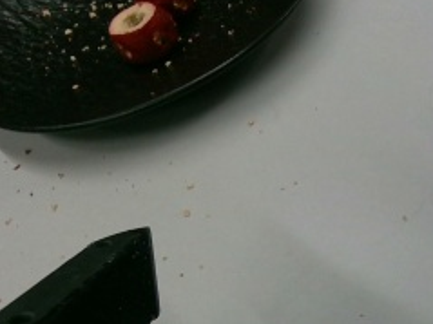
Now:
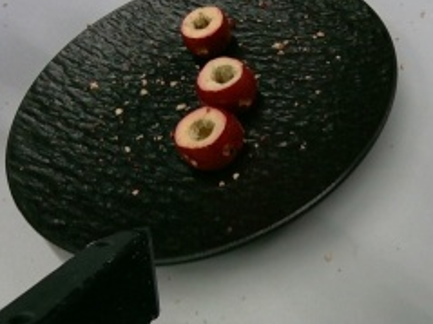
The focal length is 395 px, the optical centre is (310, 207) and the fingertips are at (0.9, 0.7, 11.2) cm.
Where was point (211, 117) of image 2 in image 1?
[143, 9]
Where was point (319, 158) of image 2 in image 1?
[243, 36]
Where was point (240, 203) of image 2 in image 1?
[169, 82]
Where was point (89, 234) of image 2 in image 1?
[26, 115]
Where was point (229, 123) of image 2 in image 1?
[158, 12]
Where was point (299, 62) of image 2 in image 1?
out of view
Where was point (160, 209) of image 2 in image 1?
[94, 95]
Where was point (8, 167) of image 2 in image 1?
out of view
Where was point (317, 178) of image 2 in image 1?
[238, 48]
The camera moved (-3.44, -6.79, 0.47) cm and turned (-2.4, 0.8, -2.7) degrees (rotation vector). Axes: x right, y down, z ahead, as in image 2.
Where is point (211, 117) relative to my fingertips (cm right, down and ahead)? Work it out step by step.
In image 1: (143, 9)
Lens distortion: small
Corrected for the turn = (143, 9) rotated by (2.4, -0.8, 2.7) degrees = (143, -22)
Parallax in y = -22 - 117 = -139 px
Pixels from centre = -22 - 207 = -229 px
Depth = (focal length * move down - pixels from centre * move ahead) / parallax = (395 * (-6.79) - (-229) * 0.47) / (-139) = (-2682.05 - (-107.63)) / (-139) = -2574.42 / (-139) = 18.5 cm
Right of the camera = (x - centre x) * depth / focal length = (211 - 310) * 18.5 / 395 = -4.6 cm
Down from the camera = (y - centre y) * depth / focal length = (117 - 207) * 18.5 / 395 = -4.2 cm
From the fingertips = (right, down, depth) - fingertips = (-4.6, -4.2, 18.5) - (0.9, 0.7, 11.2) = (-5.5, -4.9, 7.3) cm
Between the fingers? no
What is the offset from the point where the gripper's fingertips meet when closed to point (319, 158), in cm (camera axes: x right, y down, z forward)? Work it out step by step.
In image 1: (243, 36)
Lens distortion: small
Corrected for the turn = (243, 36) rotated by (2.4, -0.8, 2.7) degrees = (245, 12)
Parallax in y = 12 - 158 = -146 px
Pixels from centre = 12 - 207 = -195 px
Depth = (focal length * move down - pixels from centre * move ahead) / parallax = (395 * (-6.79) - (-195) * 0.47) / (-146) = (-2682.05 - (-91.65)) / (-146) = -2590.4 / (-146) = 17.7 cm
Right of the camera = (x - centre x) * depth / focal length = (319 - 310) * 17.7 / 395 = 0.4 cm
Down from the camera = (y - centre y) * depth / focal length = (158 - 207) * 17.7 / 395 = -2.2 cm
From the fingertips = (right, down, depth) - fingertips = (0.4, -2.2, 17.7) - (0.9, 0.7, 11.2) = (-0.5, -2.9, 6.5) cm
Between the fingers? no
